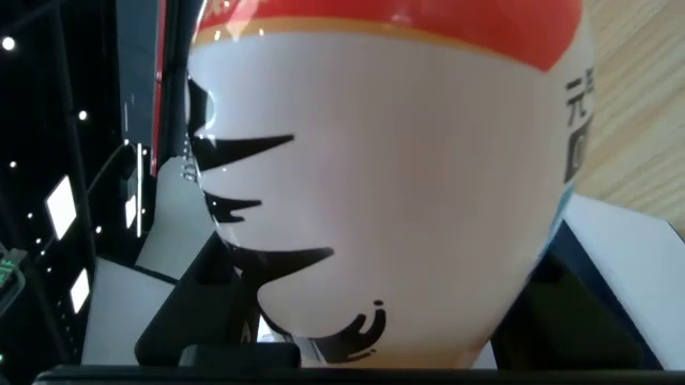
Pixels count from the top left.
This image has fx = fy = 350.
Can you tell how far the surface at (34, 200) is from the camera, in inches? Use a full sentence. The surface at (34, 200) is at a depth of 122.3 in.
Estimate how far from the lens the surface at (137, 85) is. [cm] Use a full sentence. The z-distance from the camera to the surface at (137, 85) is 201.2 cm.
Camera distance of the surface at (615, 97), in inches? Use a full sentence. The surface at (615, 97) is at a depth of 7.8 in.
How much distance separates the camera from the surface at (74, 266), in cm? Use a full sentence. Relative to the camera, the surface at (74, 266) sits at a depth of 380.3 cm.
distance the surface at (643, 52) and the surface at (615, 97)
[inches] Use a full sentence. Measured point to point, the surface at (643, 52) and the surface at (615, 97) are 0.9 in apart.
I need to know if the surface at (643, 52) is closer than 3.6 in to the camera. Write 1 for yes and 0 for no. 0
